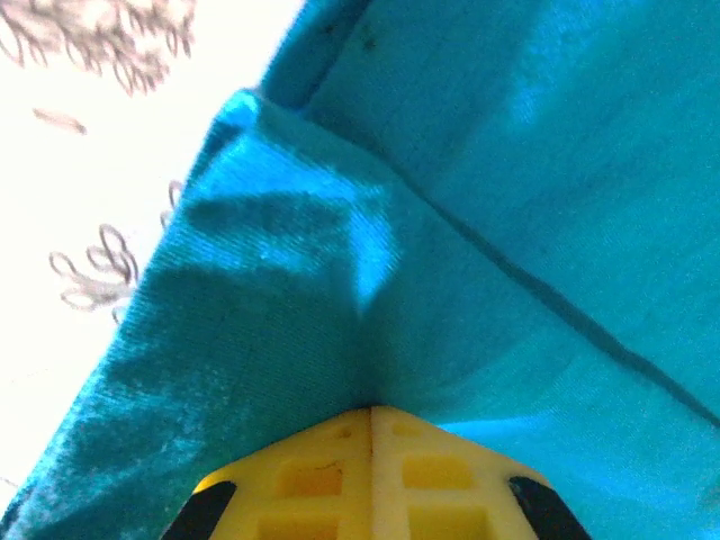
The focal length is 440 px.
### Of the two, the point at 689,227 and the point at 306,471, which is closest to the camera? Answer in JSON.
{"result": "point at 306,471"}

### Estimate the distance from the camera to the point at 501,140. Measure in cm. Answer in JSON.
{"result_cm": 7.6}

### camera to the point at 503,477 distance pls
Measure in cm. Answer in JSON.
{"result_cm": 6.3}

### how far away is the point at 159,411 from the camera in this shot
Measure in cm. Answer in JSON.
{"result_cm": 6.8}

